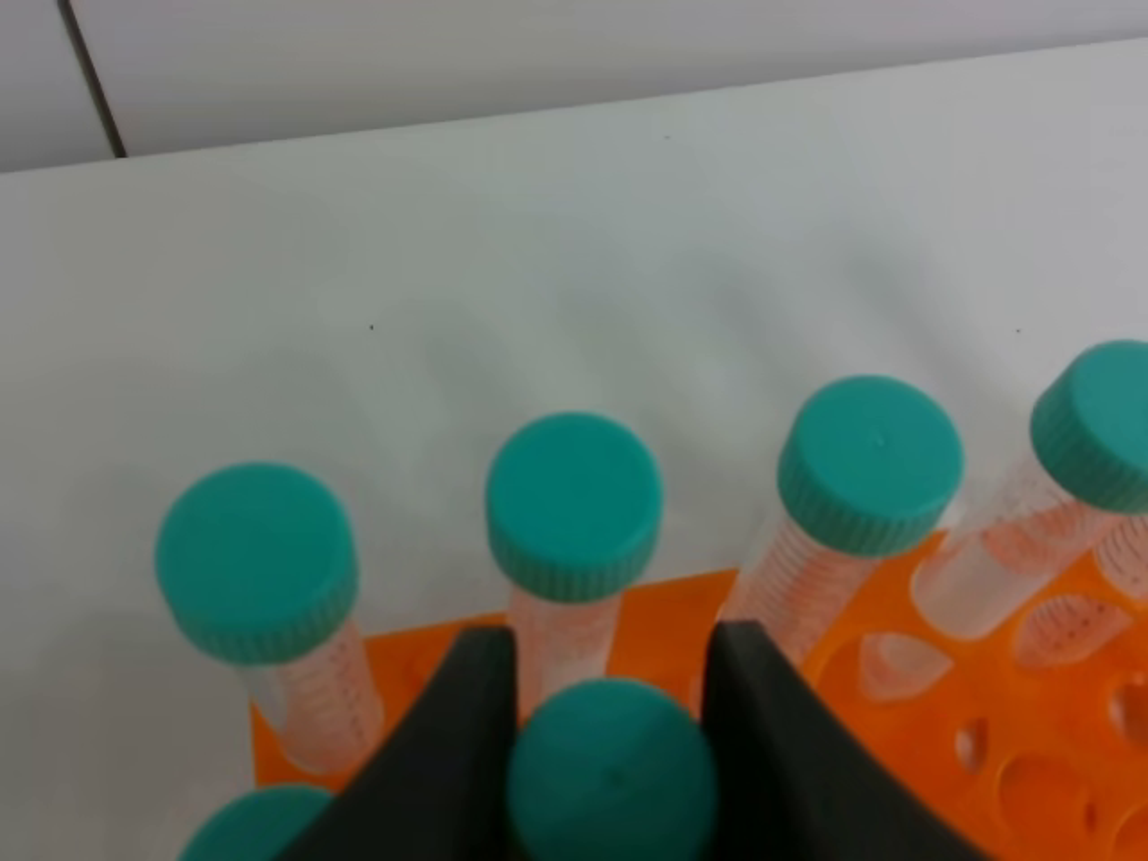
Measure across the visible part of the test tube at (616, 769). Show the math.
Actual span ≈ 1.9 cm
Edges: (508, 769), (713, 769)
Span in pixels = 713 − 508 = 205 px
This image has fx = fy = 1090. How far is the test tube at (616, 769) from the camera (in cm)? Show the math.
Depth = focal length × actual span ÷ span in pixels = 1090 × 1.9 ÷ 205 = 10.1 cm
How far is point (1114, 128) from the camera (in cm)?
33.6
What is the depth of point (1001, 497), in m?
0.15
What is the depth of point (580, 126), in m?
0.32
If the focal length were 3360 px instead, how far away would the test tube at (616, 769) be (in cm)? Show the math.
Depth = focal length × actual span ÷ span in pixels = 3360 × 1.9 ÷ 205 = 31.1 cm
